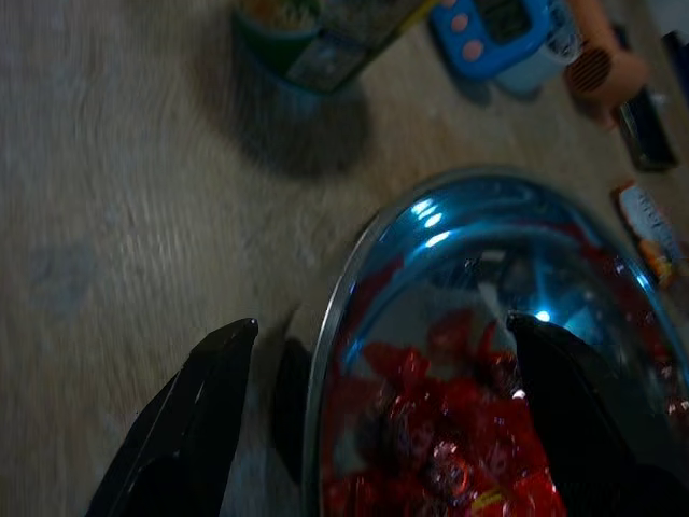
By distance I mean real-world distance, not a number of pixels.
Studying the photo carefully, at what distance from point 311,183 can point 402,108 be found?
0.079m

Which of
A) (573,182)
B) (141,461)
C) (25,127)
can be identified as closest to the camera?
(141,461)

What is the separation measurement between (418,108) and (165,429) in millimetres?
212

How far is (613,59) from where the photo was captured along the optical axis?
0.319 metres

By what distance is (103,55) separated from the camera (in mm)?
151

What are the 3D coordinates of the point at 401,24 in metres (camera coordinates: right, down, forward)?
(0.022, -0.088, 0.167)

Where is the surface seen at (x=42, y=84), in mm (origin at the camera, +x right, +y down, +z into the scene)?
(-96, -53, 137)

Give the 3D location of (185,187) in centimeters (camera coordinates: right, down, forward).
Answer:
(-5.7, -2.3, 15.4)

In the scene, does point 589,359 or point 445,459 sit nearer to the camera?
point 589,359

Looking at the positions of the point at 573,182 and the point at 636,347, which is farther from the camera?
the point at 573,182

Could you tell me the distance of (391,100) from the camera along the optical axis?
227 millimetres

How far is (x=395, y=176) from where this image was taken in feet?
0.696

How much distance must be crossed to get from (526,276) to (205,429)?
0.173m

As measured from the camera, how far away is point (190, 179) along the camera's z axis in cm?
15.6

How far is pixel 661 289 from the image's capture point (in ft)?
1.108

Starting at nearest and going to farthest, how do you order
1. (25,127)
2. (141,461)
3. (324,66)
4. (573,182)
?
1. (141,461)
2. (25,127)
3. (324,66)
4. (573,182)

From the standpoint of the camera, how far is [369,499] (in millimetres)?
139

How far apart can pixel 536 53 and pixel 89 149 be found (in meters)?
0.253

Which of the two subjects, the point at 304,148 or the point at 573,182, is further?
the point at 573,182

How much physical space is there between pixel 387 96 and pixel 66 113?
14.6cm

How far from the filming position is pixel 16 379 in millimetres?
113

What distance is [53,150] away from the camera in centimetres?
13.4

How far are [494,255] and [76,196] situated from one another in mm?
167
